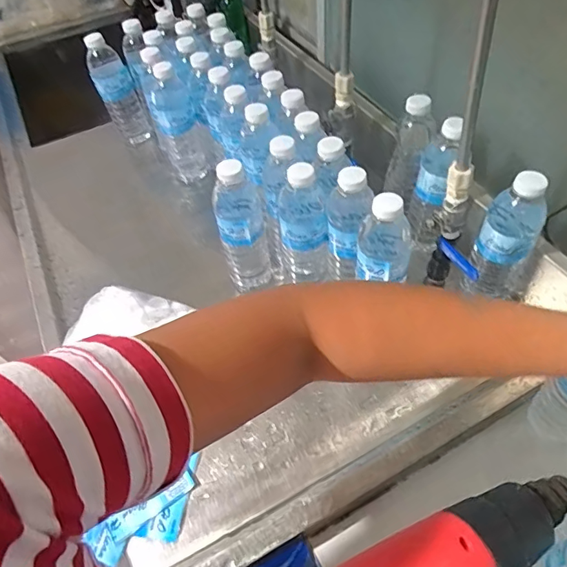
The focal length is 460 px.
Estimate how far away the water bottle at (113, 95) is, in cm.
89.6
